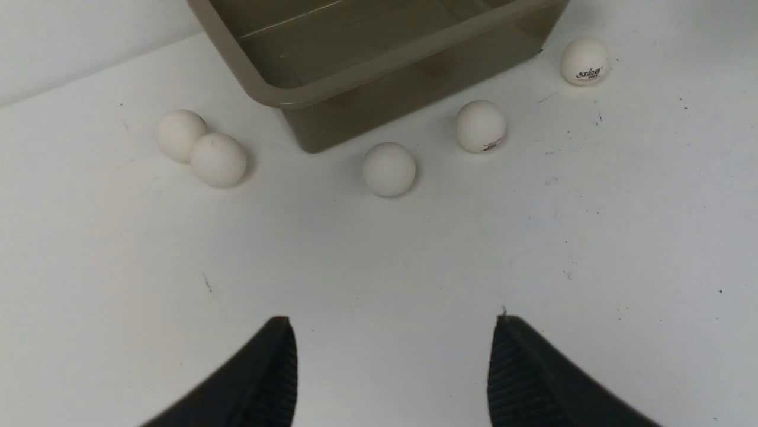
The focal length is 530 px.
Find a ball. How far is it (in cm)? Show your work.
Pixel: (388, 162)
Edge pixels: (362, 169), (416, 169)
Size in pixels = 416 − 362 = 54 px
True size ≈ 3.9 cm
Depth = focal length × true size / size in pixels = 530 × 3.9 / 54 = 38.3 cm
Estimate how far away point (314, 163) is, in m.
0.43
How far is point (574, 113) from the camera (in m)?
0.46
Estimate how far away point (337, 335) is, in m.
0.34
